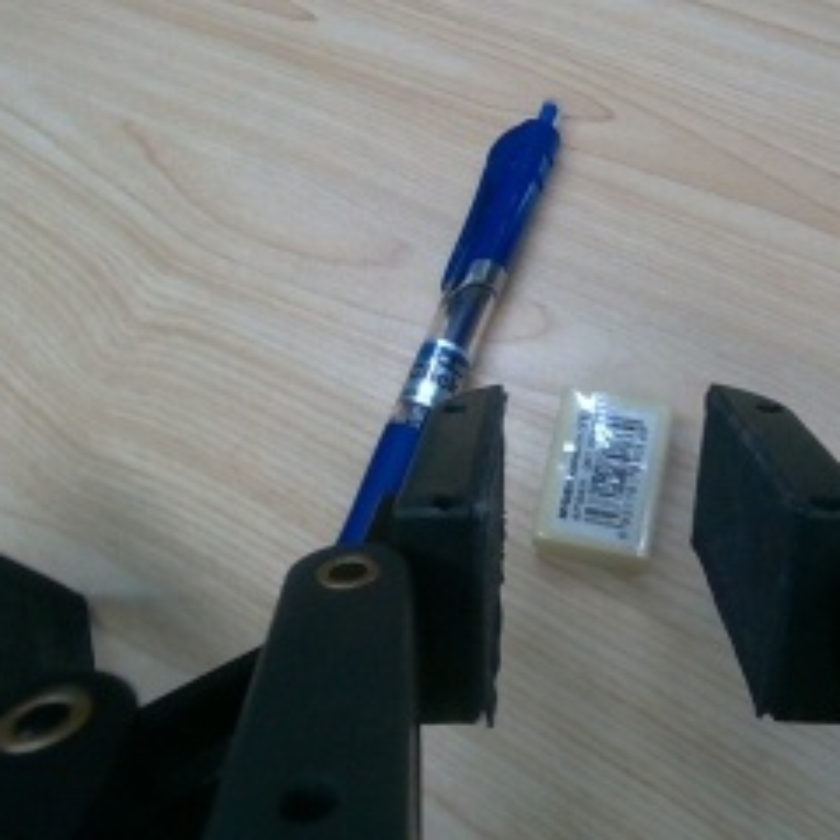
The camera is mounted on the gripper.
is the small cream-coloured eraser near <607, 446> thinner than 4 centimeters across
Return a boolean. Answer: True
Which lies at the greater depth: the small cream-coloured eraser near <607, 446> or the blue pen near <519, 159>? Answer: The blue pen
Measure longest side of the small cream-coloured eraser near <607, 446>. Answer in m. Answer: 0.033 meters
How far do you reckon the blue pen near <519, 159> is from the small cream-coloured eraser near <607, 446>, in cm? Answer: 7.9 centimeters
